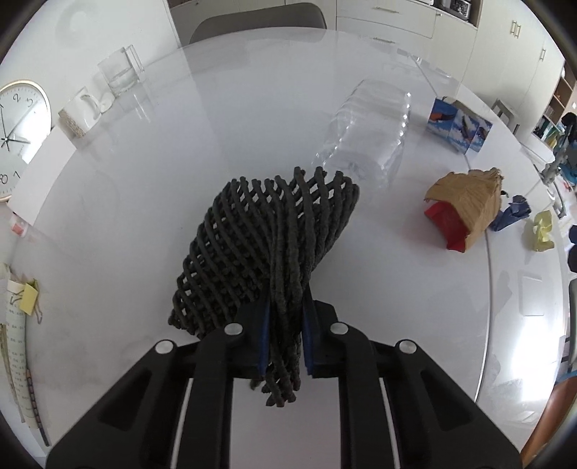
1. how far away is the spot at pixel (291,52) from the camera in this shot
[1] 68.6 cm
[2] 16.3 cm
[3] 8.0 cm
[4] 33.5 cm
4
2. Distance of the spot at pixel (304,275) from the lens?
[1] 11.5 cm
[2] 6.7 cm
1
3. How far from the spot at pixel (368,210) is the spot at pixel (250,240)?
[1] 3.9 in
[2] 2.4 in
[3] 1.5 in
1
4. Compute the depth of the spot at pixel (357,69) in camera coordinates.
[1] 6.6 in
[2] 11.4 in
2
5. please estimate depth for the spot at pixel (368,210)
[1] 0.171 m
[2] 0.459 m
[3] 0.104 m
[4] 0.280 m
1
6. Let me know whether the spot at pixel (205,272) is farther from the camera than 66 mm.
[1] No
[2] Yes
2
